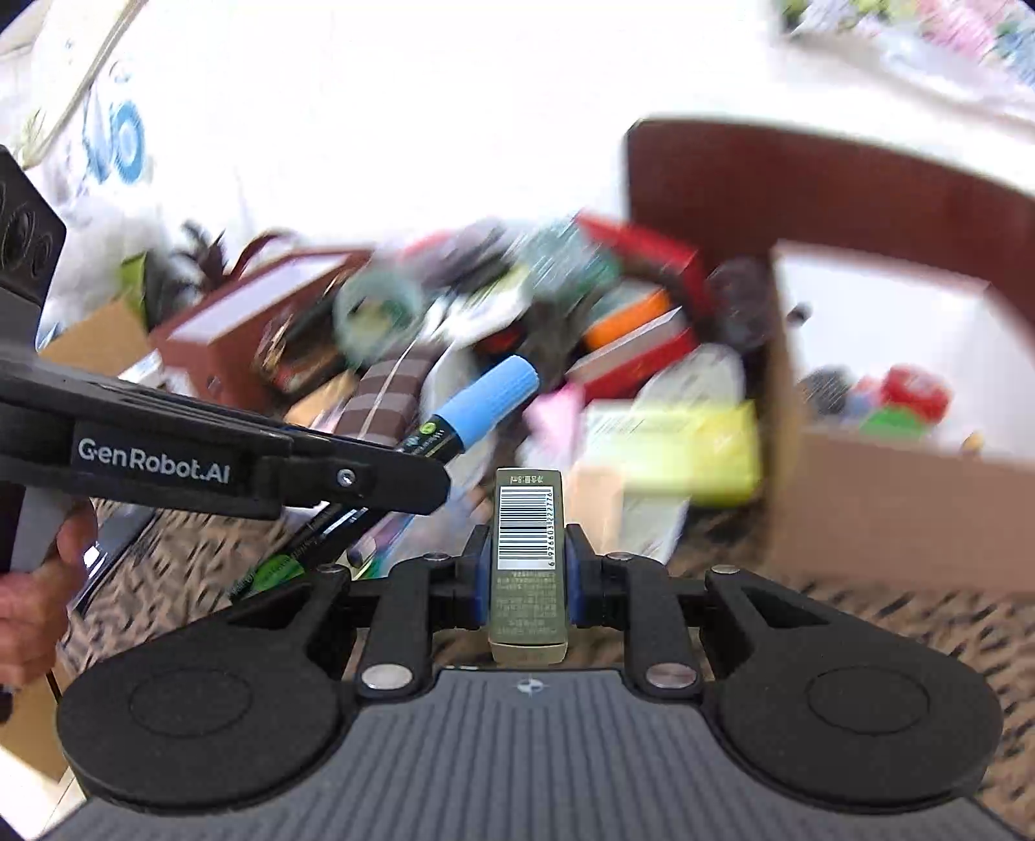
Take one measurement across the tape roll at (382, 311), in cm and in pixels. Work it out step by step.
True size: about 10.5 cm
Edges: (336, 344), (416, 281)
Size in pixels = sqrt((416 - 336)^2 + (344 - 281)^2) = 102 px
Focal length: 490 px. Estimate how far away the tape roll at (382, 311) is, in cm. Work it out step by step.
Distance from the camera = focal length * true size / size in pixels = 490 * 10.5 / 102 = 50.4 cm
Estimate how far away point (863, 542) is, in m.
0.229
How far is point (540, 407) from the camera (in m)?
0.360
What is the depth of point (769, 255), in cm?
44.6
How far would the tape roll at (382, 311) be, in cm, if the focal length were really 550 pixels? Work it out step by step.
Distance from the camera = focal length * true size / size in pixels = 550 * 10.5 / 102 = 56.6 cm
